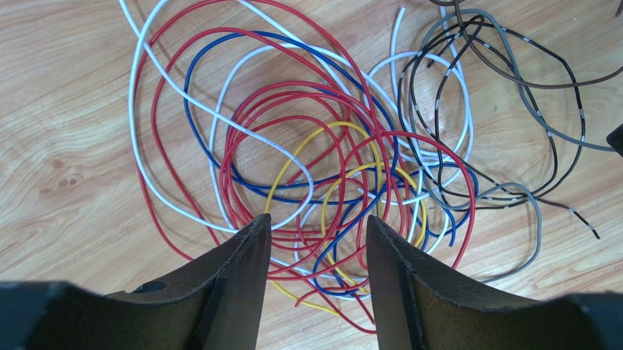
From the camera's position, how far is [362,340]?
22.7 centimetres

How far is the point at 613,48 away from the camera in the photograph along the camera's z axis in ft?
0.541

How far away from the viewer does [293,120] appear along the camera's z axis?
0.175 meters

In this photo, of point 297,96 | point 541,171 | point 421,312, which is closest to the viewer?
point 421,312

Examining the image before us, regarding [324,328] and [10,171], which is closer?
[10,171]

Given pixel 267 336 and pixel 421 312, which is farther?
pixel 267 336

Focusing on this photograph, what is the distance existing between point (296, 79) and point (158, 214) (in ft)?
0.352

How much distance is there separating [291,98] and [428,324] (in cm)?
12.3

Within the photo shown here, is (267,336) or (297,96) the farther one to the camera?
(267,336)

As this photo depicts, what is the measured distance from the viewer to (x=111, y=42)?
0.161 metres

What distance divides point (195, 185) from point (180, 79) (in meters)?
0.055

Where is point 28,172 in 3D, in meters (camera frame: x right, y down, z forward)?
(-0.150, -0.001, 0.182)

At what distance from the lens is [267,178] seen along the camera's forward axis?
0.186 m

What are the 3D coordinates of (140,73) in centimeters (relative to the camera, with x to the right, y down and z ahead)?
(-8.2, -4.9, 16.6)

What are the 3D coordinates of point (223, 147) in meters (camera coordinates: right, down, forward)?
(-0.046, -0.014, 0.180)

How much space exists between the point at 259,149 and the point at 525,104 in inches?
5.52

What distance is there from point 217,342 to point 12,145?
0.585ft

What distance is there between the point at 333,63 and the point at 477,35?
71 mm

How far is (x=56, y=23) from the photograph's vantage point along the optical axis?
0.519 feet

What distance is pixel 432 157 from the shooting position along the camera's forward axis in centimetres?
18.1

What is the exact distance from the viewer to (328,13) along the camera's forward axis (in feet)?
0.519

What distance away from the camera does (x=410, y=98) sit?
0.171 meters

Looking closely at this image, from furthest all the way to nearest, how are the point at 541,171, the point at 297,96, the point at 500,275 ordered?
the point at 500,275 → the point at 541,171 → the point at 297,96
